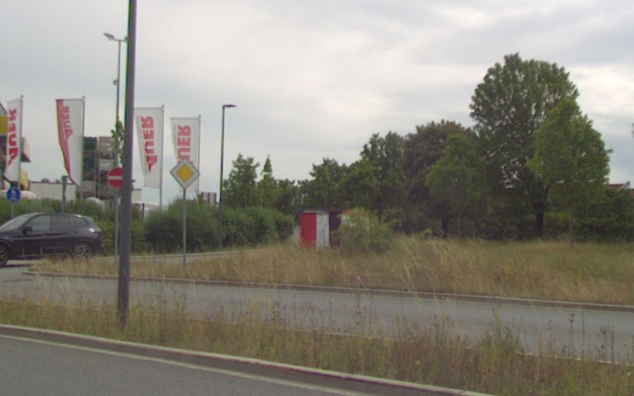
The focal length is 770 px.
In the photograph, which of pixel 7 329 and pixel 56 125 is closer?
pixel 7 329

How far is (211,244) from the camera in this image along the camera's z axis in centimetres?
3769

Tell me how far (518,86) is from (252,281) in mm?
39933

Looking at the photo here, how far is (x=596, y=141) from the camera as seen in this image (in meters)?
36.7

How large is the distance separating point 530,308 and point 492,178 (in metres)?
39.8

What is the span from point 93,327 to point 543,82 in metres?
48.2

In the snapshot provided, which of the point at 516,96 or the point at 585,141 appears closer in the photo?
the point at 585,141

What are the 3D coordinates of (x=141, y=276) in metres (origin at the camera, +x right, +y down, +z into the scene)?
(-4.18, 1.82, 18.16)

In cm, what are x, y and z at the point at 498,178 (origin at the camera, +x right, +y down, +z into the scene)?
(1255, -133, 5314)

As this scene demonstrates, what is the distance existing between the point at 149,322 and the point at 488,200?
151ft

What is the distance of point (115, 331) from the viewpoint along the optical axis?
9.44 metres

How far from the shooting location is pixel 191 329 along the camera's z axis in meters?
9.30

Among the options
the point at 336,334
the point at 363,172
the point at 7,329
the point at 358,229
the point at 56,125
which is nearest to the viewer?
the point at 7,329

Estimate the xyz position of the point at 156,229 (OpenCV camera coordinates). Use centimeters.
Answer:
(-727, 141, 3475)

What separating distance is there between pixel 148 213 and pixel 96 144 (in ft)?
40.7

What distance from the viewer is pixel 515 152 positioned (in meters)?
48.6

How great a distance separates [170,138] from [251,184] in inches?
230

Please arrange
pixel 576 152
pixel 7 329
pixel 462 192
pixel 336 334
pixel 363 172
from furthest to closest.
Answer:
pixel 363 172
pixel 462 192
pixel 576 152
pixel 336 334
pixel 7 329

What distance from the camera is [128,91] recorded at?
1003 centimetres

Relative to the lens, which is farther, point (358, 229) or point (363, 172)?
point (363, 172)

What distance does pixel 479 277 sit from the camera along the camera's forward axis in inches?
648

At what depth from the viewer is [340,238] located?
1028 inches

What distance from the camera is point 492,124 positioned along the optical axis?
50.9 m
